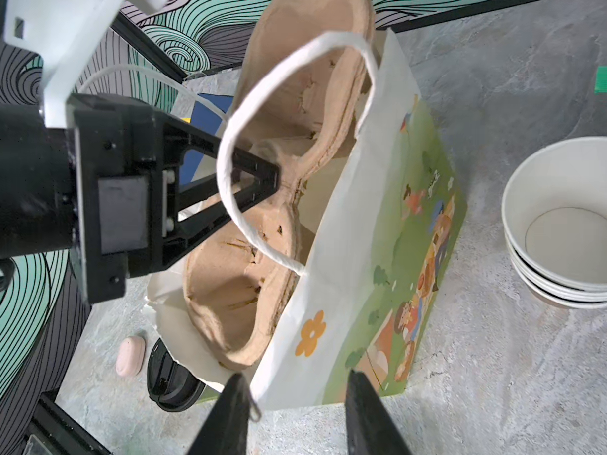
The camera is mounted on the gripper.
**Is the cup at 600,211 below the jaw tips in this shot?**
no

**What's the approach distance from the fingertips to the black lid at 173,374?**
0.187 m

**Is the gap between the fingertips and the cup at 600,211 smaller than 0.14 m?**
no

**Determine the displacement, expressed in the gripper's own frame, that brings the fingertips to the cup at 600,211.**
right 0.233 m, then down 0.034 m, then forward 0.158 m

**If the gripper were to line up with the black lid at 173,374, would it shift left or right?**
left

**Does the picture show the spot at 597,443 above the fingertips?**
no

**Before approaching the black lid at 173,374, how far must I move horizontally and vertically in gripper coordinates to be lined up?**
left 0.130 m, then down 0.239 m

